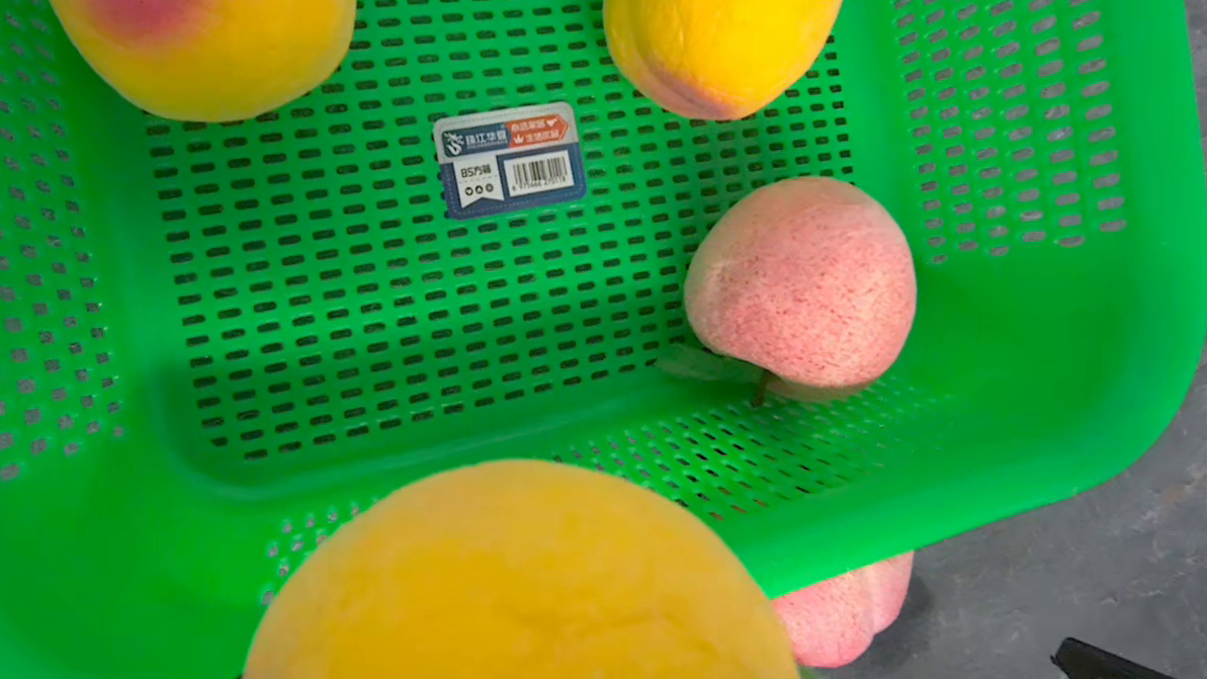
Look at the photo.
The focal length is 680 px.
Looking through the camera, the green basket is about 217 mm away.
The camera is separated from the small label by 252 mm.
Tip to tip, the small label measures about 54 mm.
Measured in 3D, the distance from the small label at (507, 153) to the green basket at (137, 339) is 140 mm.
